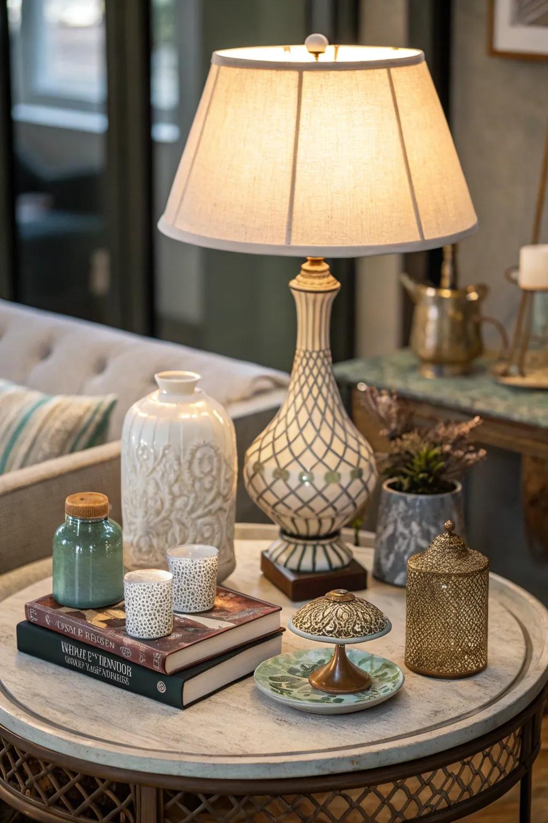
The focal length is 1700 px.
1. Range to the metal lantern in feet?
6
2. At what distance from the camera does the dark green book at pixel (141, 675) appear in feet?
6
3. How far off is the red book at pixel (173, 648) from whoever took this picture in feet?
6
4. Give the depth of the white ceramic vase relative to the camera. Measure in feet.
6
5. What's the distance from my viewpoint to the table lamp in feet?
6
